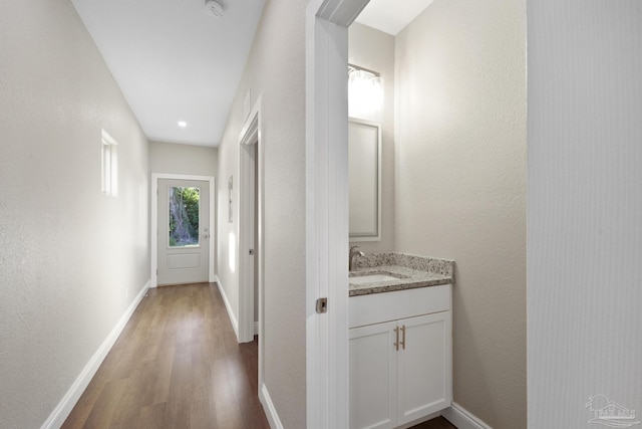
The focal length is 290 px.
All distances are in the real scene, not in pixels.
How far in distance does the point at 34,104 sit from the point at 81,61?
0.86 m

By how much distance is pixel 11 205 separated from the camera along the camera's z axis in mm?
1348

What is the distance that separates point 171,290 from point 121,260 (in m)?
1.80

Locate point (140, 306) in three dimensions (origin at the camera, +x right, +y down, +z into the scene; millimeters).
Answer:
(-2508, 1285, 3996)

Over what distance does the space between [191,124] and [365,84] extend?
315 cm

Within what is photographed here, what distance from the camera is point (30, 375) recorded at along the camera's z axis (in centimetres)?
148

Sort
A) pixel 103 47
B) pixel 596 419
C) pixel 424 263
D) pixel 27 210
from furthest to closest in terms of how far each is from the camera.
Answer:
pixel 103 47
pixel 424 263
pixel 27 210
pixel 596 419

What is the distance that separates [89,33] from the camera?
89.2 inches

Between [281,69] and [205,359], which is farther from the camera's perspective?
[205,359]

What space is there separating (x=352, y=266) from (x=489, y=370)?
0.98 metres

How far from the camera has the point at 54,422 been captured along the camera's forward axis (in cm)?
167

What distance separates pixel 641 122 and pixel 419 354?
1683 mm

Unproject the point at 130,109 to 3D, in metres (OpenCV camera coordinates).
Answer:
(-2.46, -1.36, 3.71)

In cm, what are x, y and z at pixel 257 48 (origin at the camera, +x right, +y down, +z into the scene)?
(-49, -127, 220)

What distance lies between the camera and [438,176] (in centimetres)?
194

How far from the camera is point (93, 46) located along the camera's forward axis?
2.37 meters

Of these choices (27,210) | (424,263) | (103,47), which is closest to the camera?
(27,210)

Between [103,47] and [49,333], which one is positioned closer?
[49,333]

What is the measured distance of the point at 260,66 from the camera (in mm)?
2086

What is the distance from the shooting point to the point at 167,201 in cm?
529

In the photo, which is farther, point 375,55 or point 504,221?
point 375,55

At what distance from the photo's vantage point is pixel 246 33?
228 centimetres

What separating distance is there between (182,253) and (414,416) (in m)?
4.90
